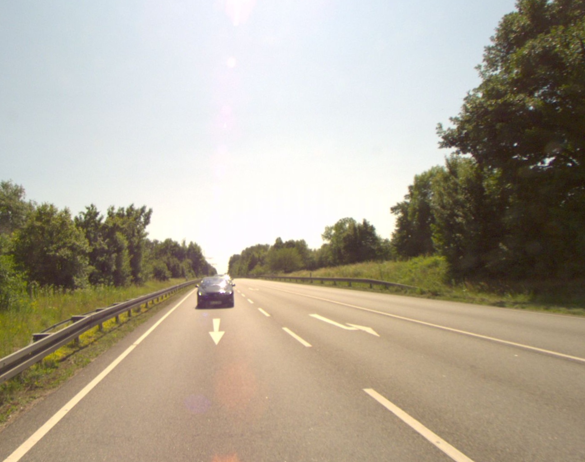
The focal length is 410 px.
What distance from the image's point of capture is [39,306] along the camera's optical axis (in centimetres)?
1325

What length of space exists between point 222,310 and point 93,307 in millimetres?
6029

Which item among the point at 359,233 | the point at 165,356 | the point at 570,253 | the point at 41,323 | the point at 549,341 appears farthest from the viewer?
the point at 359,233

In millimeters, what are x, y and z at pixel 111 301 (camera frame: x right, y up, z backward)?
(-9849, -3787, -20495)

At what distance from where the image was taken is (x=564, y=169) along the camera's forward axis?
18254 mm

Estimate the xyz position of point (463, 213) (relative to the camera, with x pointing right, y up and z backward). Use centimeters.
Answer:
(854, 75, -2416)

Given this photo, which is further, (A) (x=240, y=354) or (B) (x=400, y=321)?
(B) (x=400, y=321)

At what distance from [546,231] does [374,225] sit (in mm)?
57742

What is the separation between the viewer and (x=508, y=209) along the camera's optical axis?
23302 mm

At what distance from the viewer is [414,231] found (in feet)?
171

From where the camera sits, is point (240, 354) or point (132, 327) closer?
point (240, 354)

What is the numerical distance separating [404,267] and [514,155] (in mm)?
15812

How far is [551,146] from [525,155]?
1.42 metres

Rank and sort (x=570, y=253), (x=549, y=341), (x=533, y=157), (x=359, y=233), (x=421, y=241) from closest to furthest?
1. (x=549, y=341)
2. (x=570, y=253)
3. (x=533, y=157)
4. (x=421, y=241)
5. (x=359, y=233)

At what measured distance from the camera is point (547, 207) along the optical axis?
19.6 metres

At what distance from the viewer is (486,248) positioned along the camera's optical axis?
2306 cm

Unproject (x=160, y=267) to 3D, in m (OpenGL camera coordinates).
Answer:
(-16.99, -4.56, -49.35)

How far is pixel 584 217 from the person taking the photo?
17.4 meters

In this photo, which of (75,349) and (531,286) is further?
(531,286)

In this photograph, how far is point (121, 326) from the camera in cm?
1195

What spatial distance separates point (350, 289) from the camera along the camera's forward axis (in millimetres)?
30653

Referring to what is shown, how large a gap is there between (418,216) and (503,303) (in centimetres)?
3346

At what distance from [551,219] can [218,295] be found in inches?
546
